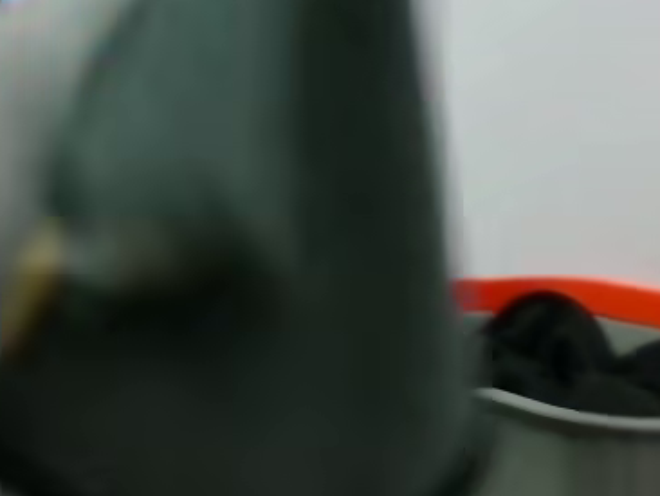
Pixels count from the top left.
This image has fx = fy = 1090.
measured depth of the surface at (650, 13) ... 71.5cm
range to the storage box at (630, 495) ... 39.1cm
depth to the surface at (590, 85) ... 76.3cm
